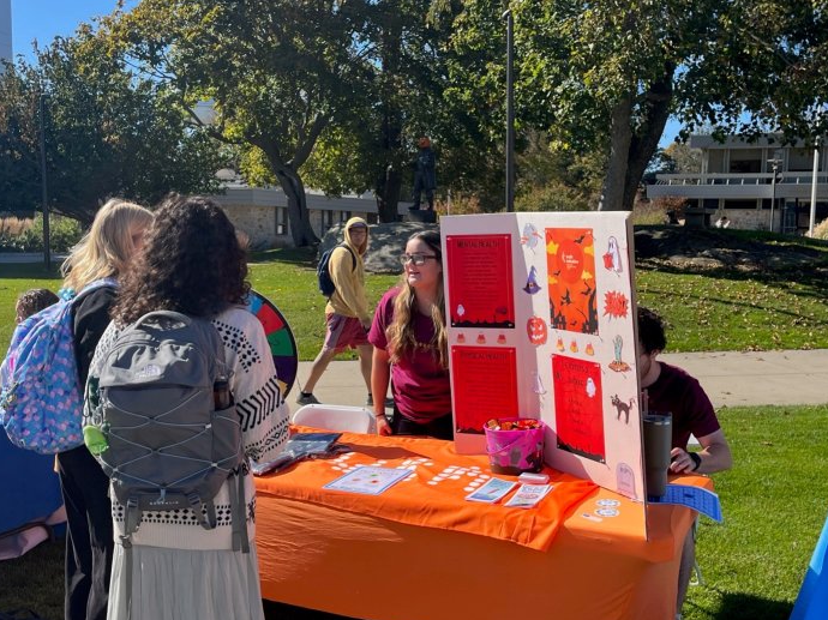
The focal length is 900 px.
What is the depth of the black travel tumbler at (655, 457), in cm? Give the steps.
Opposite edges: (657, 414), (657, 501)
Actual size ≈ 31.0 cm
Size in the image = 501 - 414 = 87 px
Distance from the camera = focal length × actual size / size in the image = 900 × 31.0 / 87 = 320.7 cm
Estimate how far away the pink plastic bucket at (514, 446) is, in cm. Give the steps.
Opposite edges: (486, 446), (544, 446)
Actual size ≈ 23.5 cm
Size in the image = 544 - 486 = 58 px
Distance from the camera = focal length × actual size / size in the image = 900 × 23.5 / 58 = 364.7 cm
